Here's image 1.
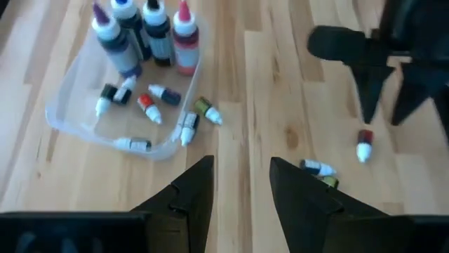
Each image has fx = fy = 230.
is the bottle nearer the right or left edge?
left
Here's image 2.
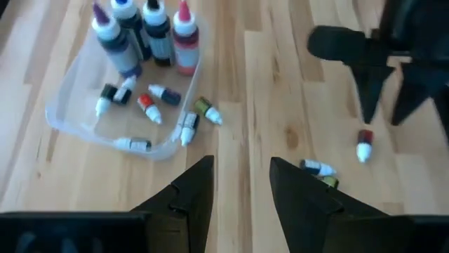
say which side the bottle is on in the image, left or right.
left
